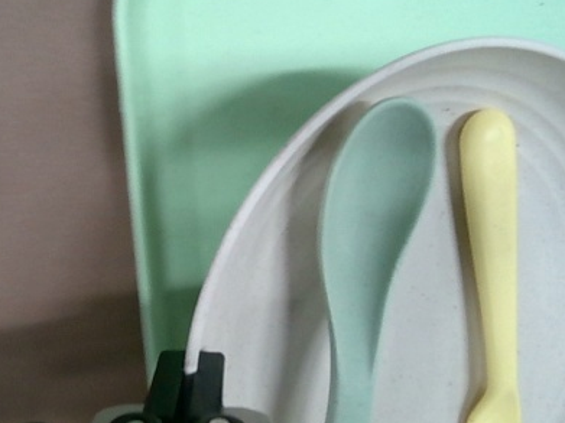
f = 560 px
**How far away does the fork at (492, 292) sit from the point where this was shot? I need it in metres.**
Roughly 0.220m

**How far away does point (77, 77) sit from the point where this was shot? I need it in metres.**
Roughly 0.176m

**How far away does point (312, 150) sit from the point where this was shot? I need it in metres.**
Roughly 0.174m

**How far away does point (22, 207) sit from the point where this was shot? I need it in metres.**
Roughly 0.177m

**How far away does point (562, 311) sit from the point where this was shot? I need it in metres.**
Roughly 0.233m

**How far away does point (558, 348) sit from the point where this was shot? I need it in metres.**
Roughly 0.236m

